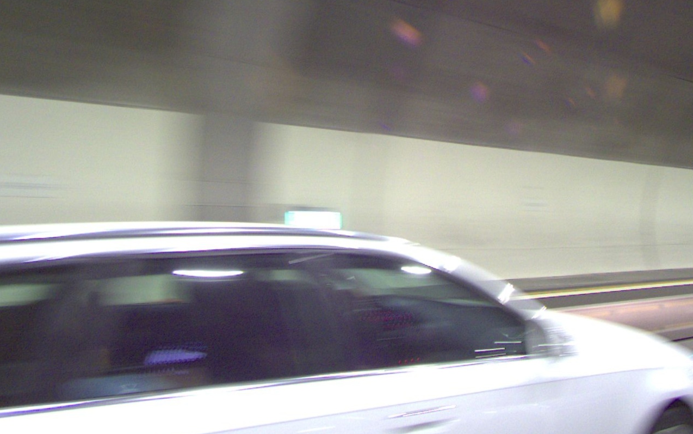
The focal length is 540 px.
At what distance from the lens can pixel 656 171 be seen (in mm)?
15875

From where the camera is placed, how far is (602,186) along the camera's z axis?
1478cm

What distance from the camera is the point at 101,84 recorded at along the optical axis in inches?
318

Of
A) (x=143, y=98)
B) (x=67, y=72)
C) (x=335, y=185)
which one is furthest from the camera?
(x=335, y=185)

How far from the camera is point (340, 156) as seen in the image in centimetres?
1045

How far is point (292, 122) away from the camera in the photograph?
9.76 m

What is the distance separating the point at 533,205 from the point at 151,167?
9.14 meters

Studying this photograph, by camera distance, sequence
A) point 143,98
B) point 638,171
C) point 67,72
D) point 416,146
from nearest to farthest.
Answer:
point 67,72 < point 143,98 < point 416,146 < point 638,171

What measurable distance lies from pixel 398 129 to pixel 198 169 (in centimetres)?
409

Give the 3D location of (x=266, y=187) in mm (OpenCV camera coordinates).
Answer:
(-1464, -511, 9786)

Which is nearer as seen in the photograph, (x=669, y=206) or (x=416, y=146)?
(x=416, y=146)

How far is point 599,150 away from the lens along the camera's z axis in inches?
560

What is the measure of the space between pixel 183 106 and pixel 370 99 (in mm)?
3492

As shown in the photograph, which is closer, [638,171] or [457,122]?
[457,122]

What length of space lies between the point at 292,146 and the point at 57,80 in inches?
152

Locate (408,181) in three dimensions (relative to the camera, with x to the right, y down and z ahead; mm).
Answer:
(1318, -734, 11385)

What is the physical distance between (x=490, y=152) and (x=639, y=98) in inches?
185

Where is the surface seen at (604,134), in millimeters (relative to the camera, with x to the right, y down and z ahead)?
(6757, -2059, 14027)

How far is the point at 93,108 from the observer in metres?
8.13

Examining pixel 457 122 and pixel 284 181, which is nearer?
pixel 284 181

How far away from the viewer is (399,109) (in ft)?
35.2

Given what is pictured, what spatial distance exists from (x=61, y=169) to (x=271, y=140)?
3.38 meters

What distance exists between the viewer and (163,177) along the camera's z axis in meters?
8.82
